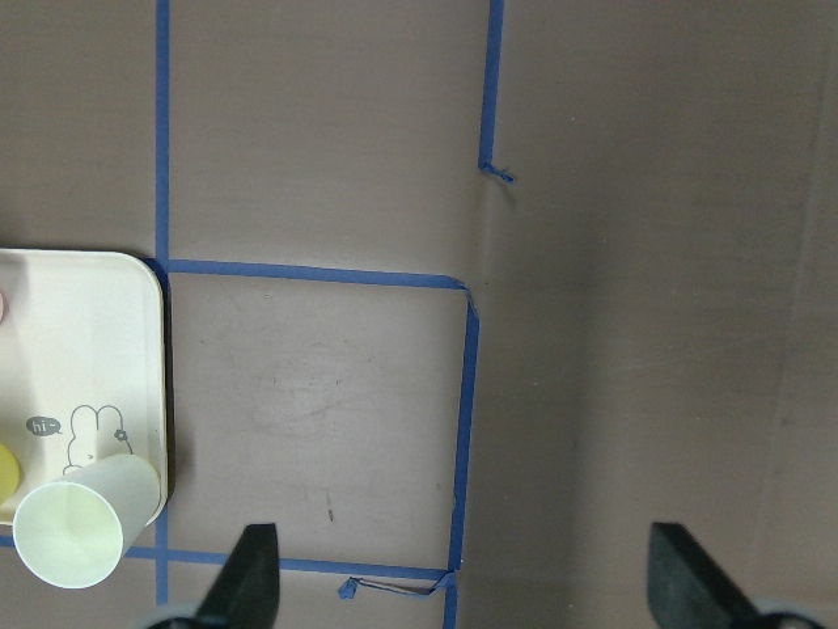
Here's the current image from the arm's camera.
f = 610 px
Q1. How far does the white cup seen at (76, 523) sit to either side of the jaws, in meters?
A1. Left by 0.280 m

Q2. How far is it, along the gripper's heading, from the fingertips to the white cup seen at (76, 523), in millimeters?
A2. 289 mm

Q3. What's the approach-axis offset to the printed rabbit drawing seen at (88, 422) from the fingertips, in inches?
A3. 12.5 in

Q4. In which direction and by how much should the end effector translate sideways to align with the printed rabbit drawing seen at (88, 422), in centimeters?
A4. Left by 28.2 cm

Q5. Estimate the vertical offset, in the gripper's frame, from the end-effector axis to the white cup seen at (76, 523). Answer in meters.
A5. Down by 0.135 m

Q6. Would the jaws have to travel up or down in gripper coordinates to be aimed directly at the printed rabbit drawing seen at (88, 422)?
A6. Down

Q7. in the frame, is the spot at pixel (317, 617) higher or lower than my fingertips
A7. Lower

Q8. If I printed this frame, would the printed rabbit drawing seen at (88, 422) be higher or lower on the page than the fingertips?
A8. Higher

